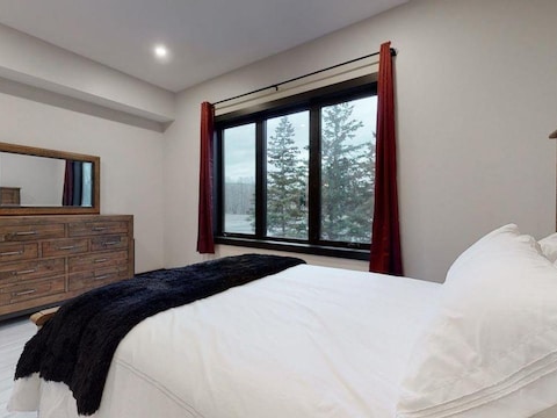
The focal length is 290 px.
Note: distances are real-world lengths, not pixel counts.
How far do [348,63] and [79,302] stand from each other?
2766 millimetres

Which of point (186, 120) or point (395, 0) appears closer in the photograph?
point (395, 0)

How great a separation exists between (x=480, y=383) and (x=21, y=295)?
3.38m

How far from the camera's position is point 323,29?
2783 millimetres

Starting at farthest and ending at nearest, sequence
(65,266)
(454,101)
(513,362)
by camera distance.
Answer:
(65,266) → (454,101) → (513,362)

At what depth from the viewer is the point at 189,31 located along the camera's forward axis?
273 cm

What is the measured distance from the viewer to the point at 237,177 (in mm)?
3804

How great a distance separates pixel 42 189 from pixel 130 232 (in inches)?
39.8

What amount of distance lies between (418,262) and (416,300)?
1176 millimetres

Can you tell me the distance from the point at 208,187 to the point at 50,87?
201 cm

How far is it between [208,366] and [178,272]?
0.97 meters

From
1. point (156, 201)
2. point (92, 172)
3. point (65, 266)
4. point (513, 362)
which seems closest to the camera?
point (513, 362)

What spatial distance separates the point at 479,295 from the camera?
2.31ft

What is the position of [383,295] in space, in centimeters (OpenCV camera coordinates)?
(50, 42, 145)

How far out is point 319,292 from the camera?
151 centimetres

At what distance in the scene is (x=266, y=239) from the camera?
3.48 meters

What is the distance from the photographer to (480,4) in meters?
2.21

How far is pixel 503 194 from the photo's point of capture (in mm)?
2159

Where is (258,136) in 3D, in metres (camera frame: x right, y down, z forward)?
(-0.26, -0.88, 3.53)

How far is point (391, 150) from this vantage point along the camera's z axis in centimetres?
248

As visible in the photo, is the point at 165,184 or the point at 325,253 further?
the point at 165,184

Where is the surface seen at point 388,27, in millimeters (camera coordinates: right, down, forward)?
(921, -1549, 2571)
